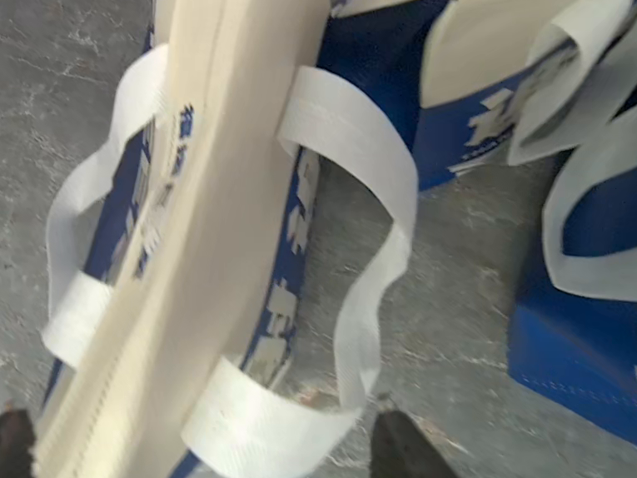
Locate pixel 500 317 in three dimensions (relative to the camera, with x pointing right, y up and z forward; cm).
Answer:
(11.0, -4.2, 40.9)

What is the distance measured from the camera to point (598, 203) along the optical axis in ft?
0.980

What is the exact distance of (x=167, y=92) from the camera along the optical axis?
159 mm

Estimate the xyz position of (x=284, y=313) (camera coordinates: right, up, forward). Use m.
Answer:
(-0.017, -0.029, 0.260)

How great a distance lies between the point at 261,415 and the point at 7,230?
1.063 ft

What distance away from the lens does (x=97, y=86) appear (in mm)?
420

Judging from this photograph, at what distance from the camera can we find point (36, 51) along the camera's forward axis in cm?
42.3

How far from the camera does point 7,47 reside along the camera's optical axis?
0.422 metres

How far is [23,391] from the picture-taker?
390 millimetres

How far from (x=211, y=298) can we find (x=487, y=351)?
0.275 meters

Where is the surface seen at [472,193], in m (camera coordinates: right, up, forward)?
(0.101, 0.033, 0.418)

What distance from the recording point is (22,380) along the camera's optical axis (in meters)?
0.391

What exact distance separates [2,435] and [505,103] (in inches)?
9.14

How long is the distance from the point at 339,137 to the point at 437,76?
1.72 inches

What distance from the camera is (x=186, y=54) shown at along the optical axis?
0.158 m

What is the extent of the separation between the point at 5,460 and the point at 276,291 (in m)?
0.151

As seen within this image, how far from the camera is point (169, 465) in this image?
178 mm
